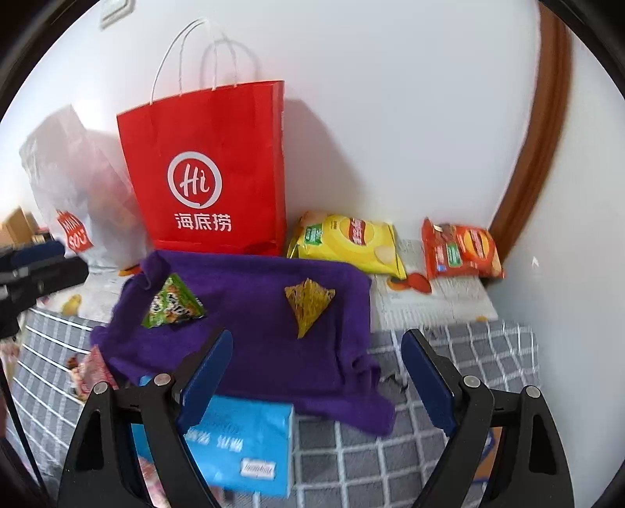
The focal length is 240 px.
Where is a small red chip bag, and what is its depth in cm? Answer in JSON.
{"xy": [454, 249], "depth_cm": 38.7}
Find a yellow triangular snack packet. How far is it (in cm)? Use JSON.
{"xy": [309, 299], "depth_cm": 27.4}
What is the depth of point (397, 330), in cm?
29.6
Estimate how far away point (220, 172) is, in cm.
26.2
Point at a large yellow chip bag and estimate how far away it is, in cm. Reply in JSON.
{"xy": [363, 244], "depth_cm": 37.8}
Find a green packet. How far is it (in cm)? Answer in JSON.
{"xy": [174, 304], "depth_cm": 25.8}
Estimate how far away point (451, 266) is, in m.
0.379
